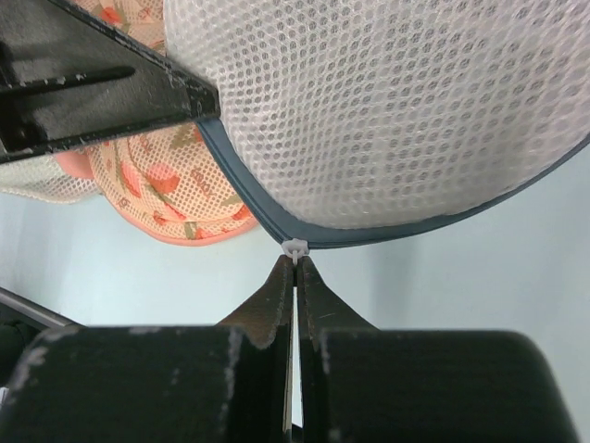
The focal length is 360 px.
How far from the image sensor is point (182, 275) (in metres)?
0.31

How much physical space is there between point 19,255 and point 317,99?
0.45 meters

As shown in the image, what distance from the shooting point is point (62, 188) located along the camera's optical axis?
1.056ft

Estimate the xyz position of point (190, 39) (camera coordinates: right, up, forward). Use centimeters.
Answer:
(-4.2, 7.3, 14.4)

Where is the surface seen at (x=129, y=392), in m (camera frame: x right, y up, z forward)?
(-0.015, -0.015, 0.031)

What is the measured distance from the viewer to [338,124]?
0.12m

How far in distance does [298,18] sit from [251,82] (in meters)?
0.03

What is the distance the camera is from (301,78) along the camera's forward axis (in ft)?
0.42

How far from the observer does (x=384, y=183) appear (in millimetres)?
115

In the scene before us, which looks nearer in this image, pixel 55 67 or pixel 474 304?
pixel 55 67

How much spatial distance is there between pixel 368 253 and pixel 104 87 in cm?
17.2

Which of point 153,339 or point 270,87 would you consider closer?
point 153,339

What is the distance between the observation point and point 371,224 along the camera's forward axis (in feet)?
0.40

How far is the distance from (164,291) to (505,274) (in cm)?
26.0

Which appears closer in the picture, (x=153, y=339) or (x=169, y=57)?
(x=153, y=339)

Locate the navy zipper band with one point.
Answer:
[247,198]

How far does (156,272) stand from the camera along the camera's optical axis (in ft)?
1.05

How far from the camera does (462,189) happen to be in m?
0.10
